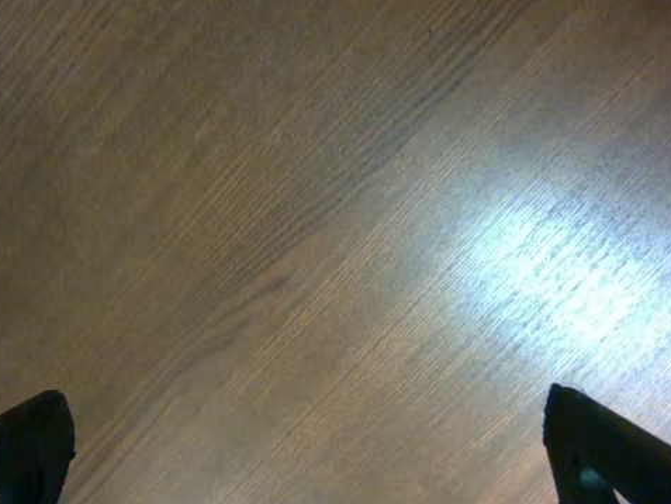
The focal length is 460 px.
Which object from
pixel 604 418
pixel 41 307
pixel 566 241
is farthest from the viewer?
pixel 566 241

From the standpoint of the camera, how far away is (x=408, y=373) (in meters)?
0.311

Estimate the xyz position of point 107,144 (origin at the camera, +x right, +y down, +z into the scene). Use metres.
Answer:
(-0.132, -0.062, 0.251)

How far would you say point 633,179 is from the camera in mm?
312

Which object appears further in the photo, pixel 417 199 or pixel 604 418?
pixel 417 199

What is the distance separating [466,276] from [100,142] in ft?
0.785

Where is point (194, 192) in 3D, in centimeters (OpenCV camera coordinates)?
(-8.4, -3.6, 26.5)

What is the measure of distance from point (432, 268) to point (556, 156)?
0.104 m

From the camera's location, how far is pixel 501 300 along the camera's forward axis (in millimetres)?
312

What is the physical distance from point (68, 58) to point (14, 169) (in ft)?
0.232

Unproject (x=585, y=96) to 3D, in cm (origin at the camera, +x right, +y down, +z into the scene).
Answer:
(15.3, -9.6, 29.6)

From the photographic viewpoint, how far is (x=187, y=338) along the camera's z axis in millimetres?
281

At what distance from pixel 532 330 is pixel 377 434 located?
0.413ft

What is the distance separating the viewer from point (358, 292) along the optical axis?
0.294 m

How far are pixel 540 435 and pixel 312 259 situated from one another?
0.203 meters

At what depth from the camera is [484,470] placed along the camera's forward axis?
1.101ft

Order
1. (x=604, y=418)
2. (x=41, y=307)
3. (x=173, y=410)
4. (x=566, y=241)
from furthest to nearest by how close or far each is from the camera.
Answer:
(x=566, y=241) > (x=173, y=410) > (x=41, y=307) > (x=604, y=418)

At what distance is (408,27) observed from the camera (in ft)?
0.883

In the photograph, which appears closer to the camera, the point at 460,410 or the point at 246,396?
the point at 246,396

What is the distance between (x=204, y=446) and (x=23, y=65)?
257 mm

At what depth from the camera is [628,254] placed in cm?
32.1

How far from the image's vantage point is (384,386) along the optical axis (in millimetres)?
310

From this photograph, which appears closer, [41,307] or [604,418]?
[604,418]
